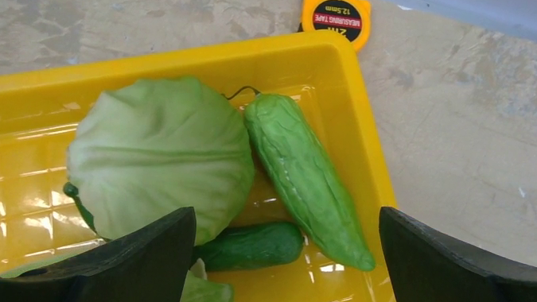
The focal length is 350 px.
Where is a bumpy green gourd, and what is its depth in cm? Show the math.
Position in the image: (305, 172)
Opposite edges: (258, 95), (355, 268)
Size in pixels = √((355 - 258)² + (268 - 95)²) = 198 px
Actual size ≈ 12.6 cm
Depth = focal length × actual size / size in pixels = 350 × 12.6 / 198 = 22.3 cm
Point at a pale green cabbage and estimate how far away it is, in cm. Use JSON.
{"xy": [159, 153], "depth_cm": 16.2}
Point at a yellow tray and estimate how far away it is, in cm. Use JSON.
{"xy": [362, 118], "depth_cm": 21.1}
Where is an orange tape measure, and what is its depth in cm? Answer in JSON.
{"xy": [336, 13], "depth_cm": 27.4}
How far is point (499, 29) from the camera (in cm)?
31.7
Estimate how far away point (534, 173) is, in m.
0.29
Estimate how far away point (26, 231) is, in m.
0.22
